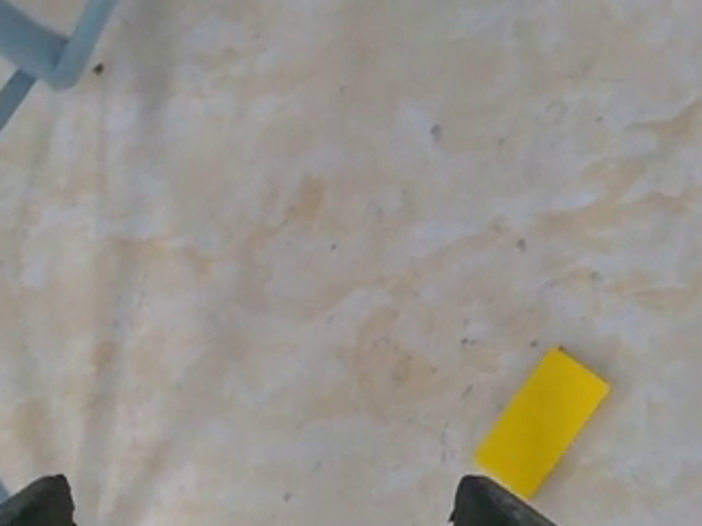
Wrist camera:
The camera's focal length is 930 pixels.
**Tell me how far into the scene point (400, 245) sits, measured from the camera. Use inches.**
14.4 inches

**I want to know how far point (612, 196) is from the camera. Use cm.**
34.6 centimetres

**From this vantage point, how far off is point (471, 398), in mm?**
346 millimetres

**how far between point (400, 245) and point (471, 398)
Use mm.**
65 millimetres

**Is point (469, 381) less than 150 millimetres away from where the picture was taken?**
No

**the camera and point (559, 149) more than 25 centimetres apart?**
Yes

